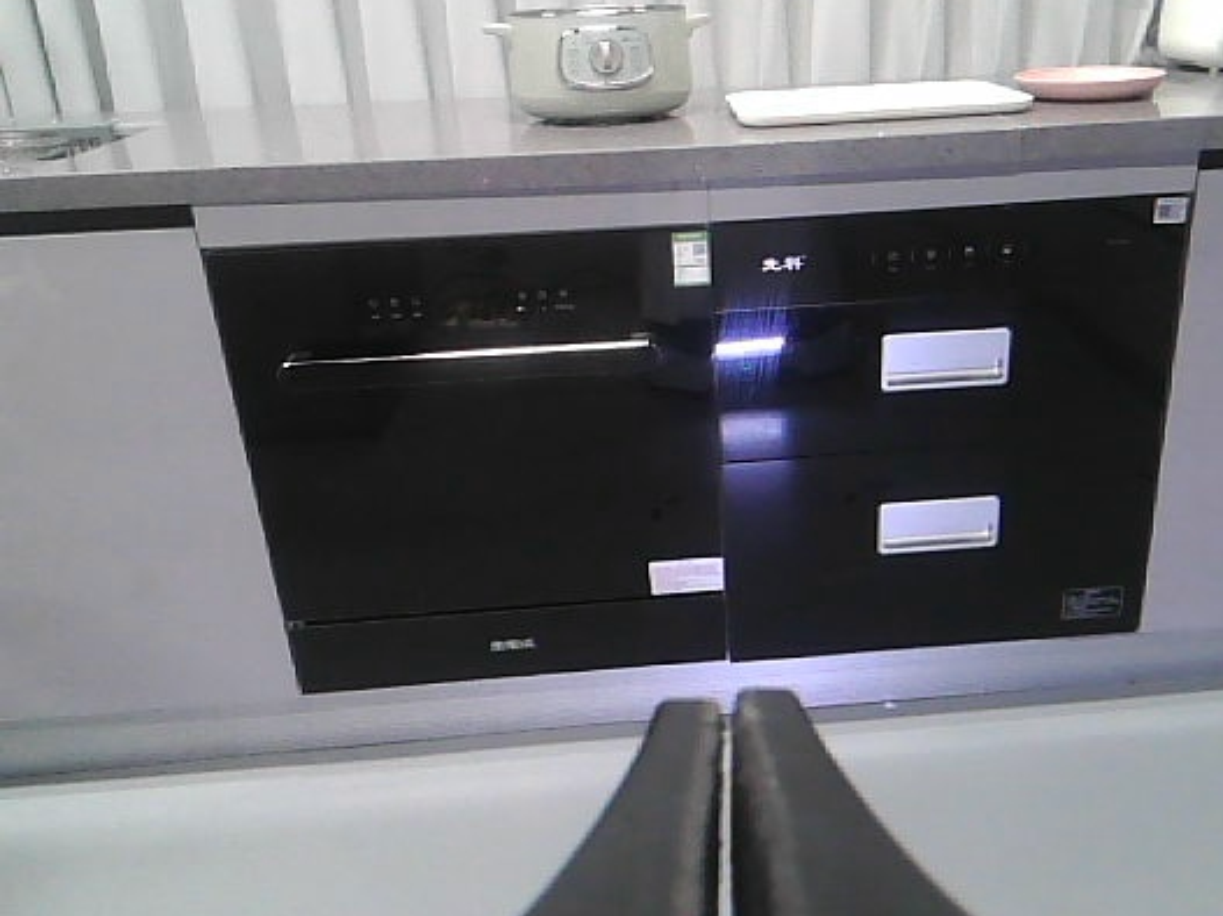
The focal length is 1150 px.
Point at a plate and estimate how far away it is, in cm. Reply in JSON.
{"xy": [1073, 82], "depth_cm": 149.9}
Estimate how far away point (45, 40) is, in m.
1.791
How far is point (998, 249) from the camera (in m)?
1.401
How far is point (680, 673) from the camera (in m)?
1.623
